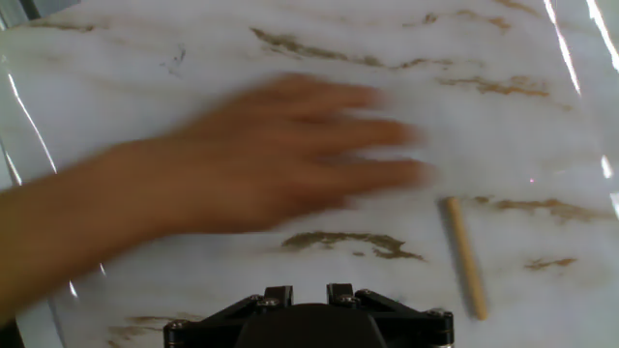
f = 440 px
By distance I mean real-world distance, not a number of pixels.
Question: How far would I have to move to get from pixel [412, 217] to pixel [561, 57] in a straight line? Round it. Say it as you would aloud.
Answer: Seventeen centimetres.

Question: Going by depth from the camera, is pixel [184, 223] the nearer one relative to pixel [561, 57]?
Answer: Yes.

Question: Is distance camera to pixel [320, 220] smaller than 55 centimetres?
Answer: Yes.

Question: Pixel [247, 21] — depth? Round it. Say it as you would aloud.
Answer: Thirty-one centimetres.

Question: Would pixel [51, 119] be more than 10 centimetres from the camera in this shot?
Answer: Yes.

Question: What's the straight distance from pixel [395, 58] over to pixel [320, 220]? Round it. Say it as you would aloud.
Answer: Thirteen centimetres.

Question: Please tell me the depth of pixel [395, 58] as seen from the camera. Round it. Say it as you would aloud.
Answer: Thirty-two centimetres.

